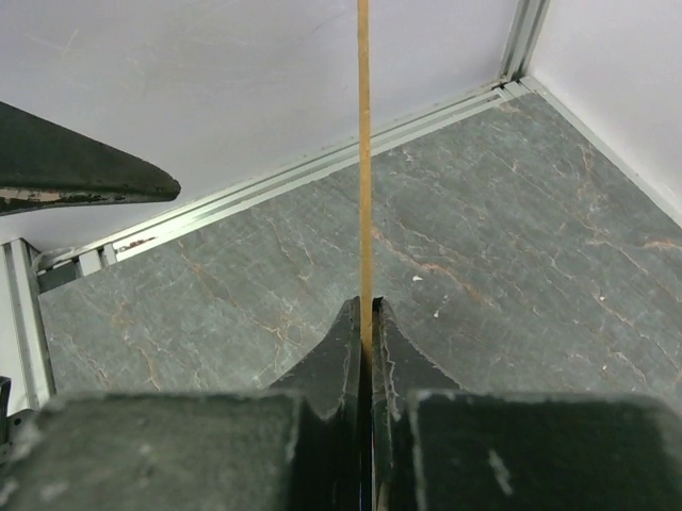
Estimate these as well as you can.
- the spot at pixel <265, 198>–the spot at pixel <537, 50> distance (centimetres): 45.8
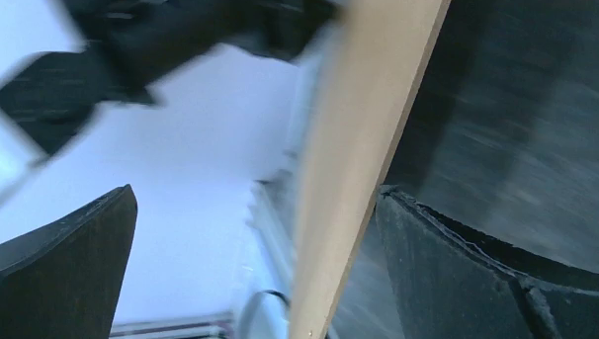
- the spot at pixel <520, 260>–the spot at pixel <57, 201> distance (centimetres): 58.0
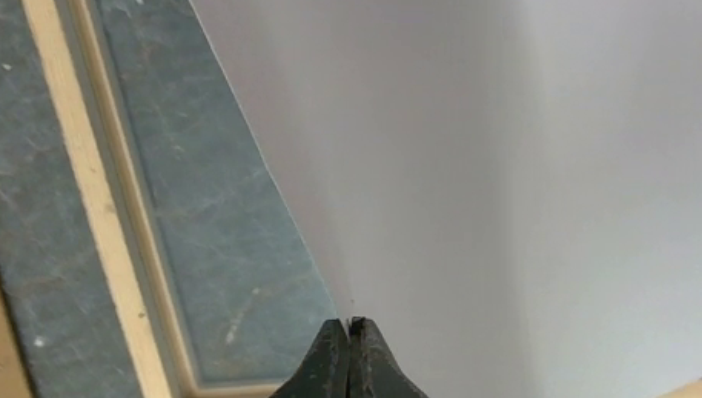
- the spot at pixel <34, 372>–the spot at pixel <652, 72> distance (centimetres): 31.9
